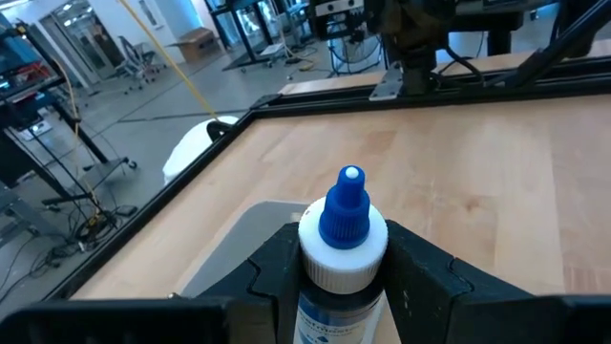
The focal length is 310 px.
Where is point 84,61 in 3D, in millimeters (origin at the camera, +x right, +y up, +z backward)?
(-4200, 2143, -5752)

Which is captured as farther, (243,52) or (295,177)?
(243,52)

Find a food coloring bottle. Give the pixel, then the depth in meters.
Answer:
(341, 234), 0.084 meters

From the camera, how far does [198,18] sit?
20.419 ft

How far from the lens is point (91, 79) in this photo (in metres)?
5.84

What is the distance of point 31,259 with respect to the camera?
231.1 centimetres

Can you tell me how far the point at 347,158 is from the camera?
469mm

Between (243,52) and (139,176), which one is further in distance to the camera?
(243,52)

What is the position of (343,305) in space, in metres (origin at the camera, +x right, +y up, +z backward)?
(0.011, -0.039, -0.093)

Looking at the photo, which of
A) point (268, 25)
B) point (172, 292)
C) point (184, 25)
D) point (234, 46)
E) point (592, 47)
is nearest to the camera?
point (172, 292)

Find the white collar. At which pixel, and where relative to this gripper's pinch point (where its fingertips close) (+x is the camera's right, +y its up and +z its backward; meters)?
(345, 260), offset (0.000, -0.004, 0.024)

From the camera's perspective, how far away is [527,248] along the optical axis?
0.27m

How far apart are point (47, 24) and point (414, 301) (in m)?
7.49

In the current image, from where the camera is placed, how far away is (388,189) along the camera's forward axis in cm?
38.5

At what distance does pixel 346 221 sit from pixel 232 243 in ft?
0.77

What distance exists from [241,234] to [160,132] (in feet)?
12.47

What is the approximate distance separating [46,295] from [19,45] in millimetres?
3003

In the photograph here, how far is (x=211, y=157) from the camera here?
24.52 inches

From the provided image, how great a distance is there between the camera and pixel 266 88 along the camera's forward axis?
11.918 ft
